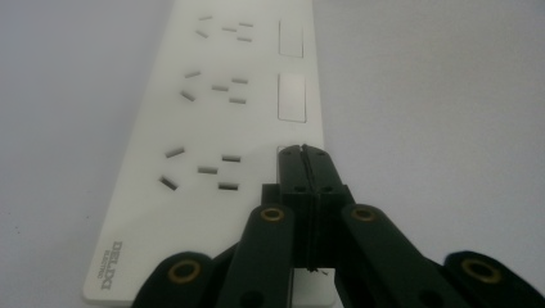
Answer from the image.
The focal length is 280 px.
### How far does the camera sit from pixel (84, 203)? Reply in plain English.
Pixel (84, 203) appears at a camera distance of 4.9in.

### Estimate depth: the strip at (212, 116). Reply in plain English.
The strip at (212, 116) appears at a camera distance of 5.1in.

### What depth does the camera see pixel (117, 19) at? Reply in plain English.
The depth at pixel (117, 19) is 7.2in.

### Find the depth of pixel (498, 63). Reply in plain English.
The distance from the camera to pixel (498, 63) is 8.8in.

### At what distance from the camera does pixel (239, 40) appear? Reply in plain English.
The depth at pixel (239, 40) is 6.1in.

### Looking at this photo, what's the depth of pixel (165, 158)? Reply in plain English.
Pixel (165, 158) has a depth from the camera of 4.5in.

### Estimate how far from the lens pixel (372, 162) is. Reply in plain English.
The camera is separated from pixel (372, 162) by 6.3in.

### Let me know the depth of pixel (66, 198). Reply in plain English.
In camera coordinates, pixel (66, 198) has a depth of 4.9in.

